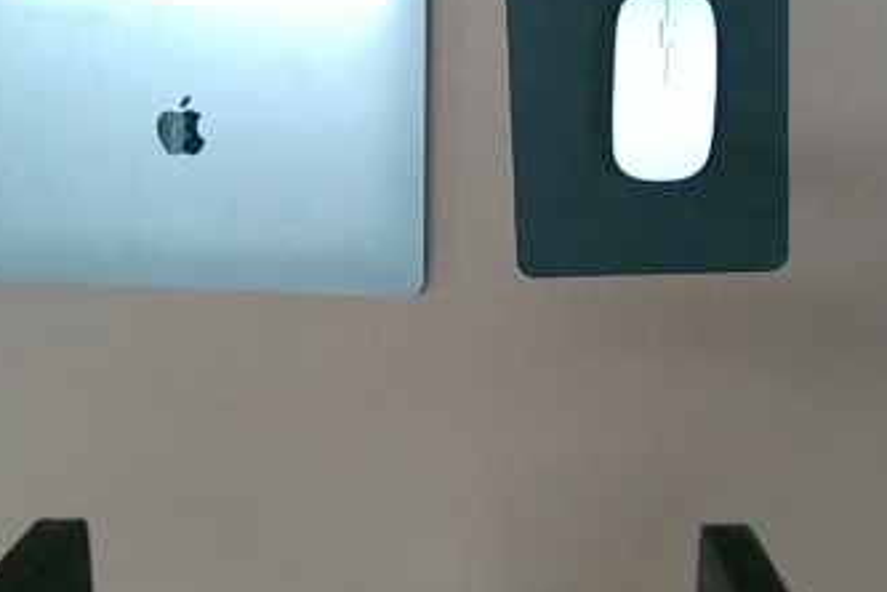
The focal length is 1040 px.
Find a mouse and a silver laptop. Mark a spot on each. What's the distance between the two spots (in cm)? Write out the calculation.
Mouse: pixel (667, 22), depth ≈ 59.1 cm
Silver laptop: pixel (179, 116), depth ≈ 63.7 cm
Gap across the image ≈ 29.6 cm
Depth gap = 63.7 − 59.1 = 4.6 cm
Straight-line distance = √(gap across the image² + depth gap²) = √(29.6² + 4.6²) = 30.0 cm
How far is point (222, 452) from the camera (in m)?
0.684
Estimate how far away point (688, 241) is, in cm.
63.2
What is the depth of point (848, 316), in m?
0.632
